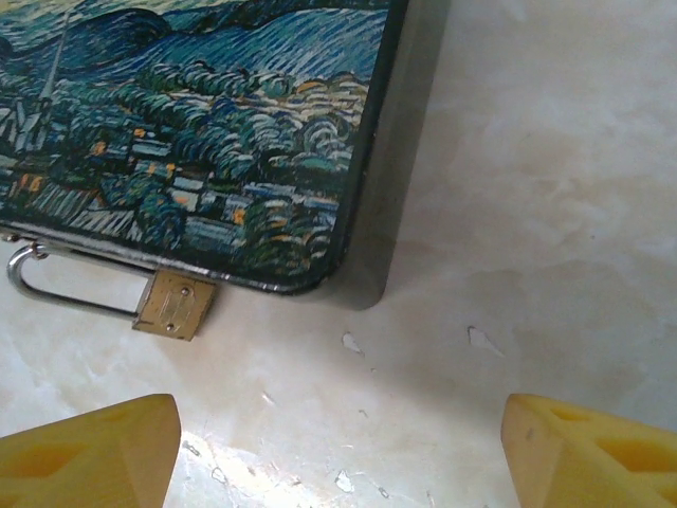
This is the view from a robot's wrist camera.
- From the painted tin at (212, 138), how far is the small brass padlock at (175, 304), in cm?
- about 9.0 cm
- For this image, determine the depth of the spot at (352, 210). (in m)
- about 0.096 m
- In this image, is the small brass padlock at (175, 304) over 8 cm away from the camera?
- yes
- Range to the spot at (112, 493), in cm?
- about 6.8 cm
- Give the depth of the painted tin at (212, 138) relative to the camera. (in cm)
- about 10.8 cm
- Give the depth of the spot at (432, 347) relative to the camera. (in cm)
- about 16.7 cm
